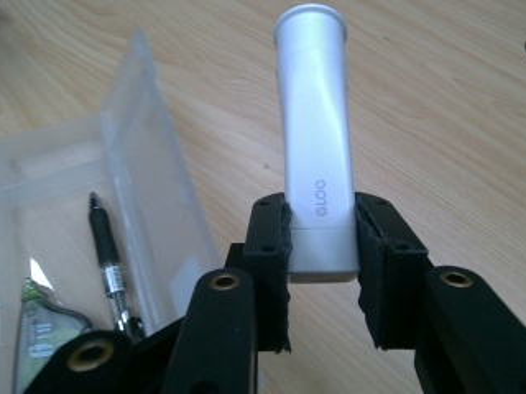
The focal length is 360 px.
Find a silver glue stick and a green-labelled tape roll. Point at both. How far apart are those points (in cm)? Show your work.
Silver glue stick: at (318, 140), depth ~ 10.6 cm
Green-labelled tape roll: at (36, 327), depth ~ 19.5 cm
Gap in the image plane ~ 17.2 cm
Depth gap = 19.5 - 10.6 = 8.9 cm
Straight-line distance = sqrt(gap in the image plane**2 + depth gap**2) = sqrt(17.2**2 + 8.9**2) = 19.4 cm
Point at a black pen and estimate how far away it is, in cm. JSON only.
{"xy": [110, 253], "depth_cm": 20.9}
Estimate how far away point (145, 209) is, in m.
0.231
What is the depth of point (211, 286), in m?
0.068
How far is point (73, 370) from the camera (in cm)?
5.2
